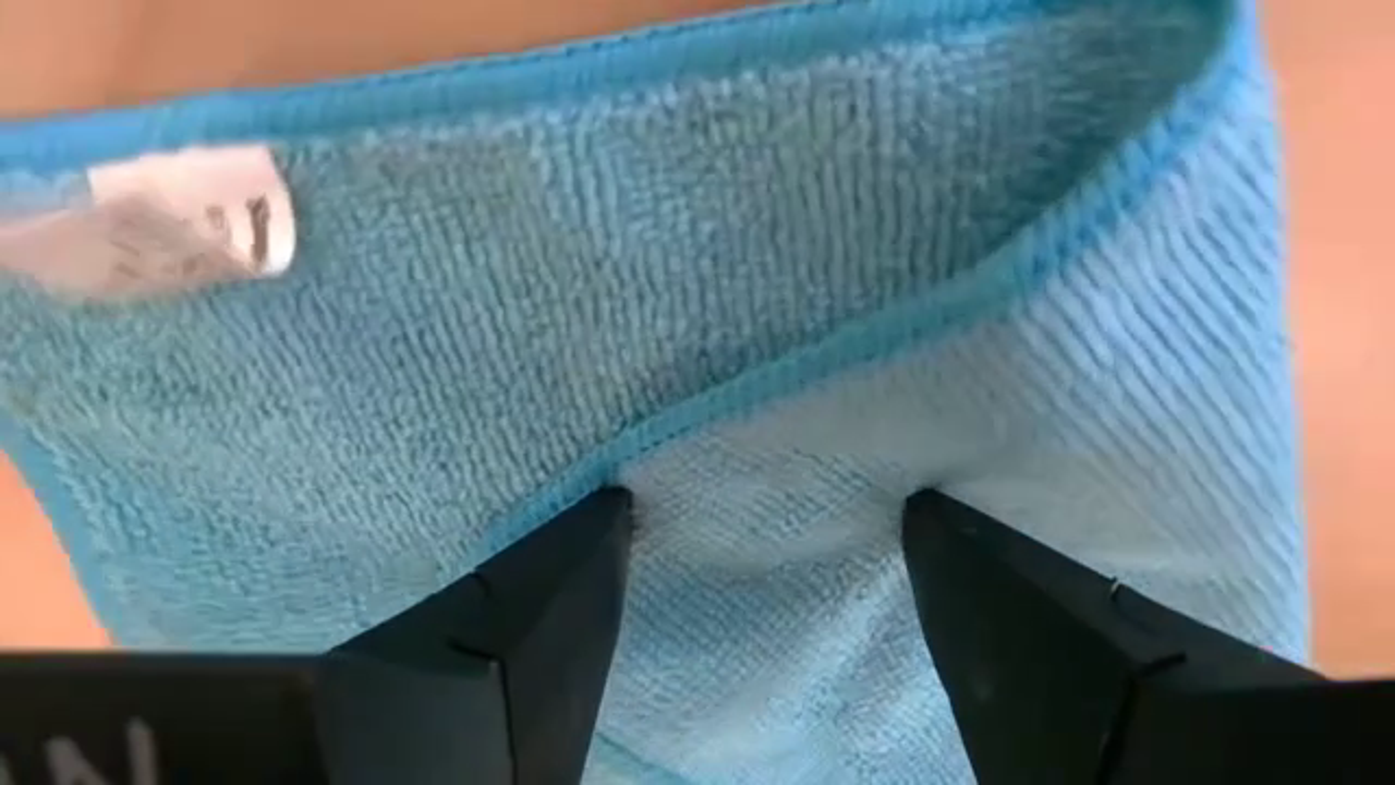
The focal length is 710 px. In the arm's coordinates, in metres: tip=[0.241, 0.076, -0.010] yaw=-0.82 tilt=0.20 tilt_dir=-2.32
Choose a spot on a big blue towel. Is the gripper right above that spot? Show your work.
Big blue towel: pixel (781, 262)
Spot straight below the gripper: (769, 522)
Error right in the picture: about 0.000 m
Error up in the picture: about 0.041 m
Picture right, in the arm's axes = (cos(yaw), sin(yaw)) = (cos(-0.82), sin(-0.82)) = (0.682, -0.731)
Picture up, in the arm's axes = (-sin(yaw), cos(yaw)) = (0.731, 0.682)
Move = error right * picture right + error up * picture up = 0.000 * (0.682, -0.731) + 0.041 * (0.731, 0.682) = (0.030, 0.028) m
Target = tip + move = (0.241, 0.076) + (0.030, 0.028) = (0.271, 0.104) m
Distance to move = sqrt(0.030^2 + 0.028^2) = 0.041 m
Lined up (within 0.02 m)? 0.041 >= 0.02, so no
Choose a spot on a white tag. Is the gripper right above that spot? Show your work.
White tag: pixel (186, 225)
Spot straight below the gripper: (769, 522)
Error right in the picture: about -0.073 m
Error up in the picture: about 0.048 m
Picture right, in the arm's axes = (cos(yaw), sin(yaw)) = (cos(-0.82), sin(-0.82)) = (0.682, -0.731)
Picture up, in the arm's axes = (-sin(yaw), cos(yaw)) = (0.731, 0.682)
Move = error right * picture right + error up * picture up = -0.073 * (0.682, -0.731) + 0.048 * (0.731, 0.682) = (-0.015, 0.086) m
Target = tip + move = (0.241, 0.076) + (-0.015, 0.086) = (0.226, 0.162) m
Distance to move = sqrt((-0.015)^2 + 0.086^2) = 0.087 m
Lined up (within 0.02 m)? 0.087 >= 0.02, so no
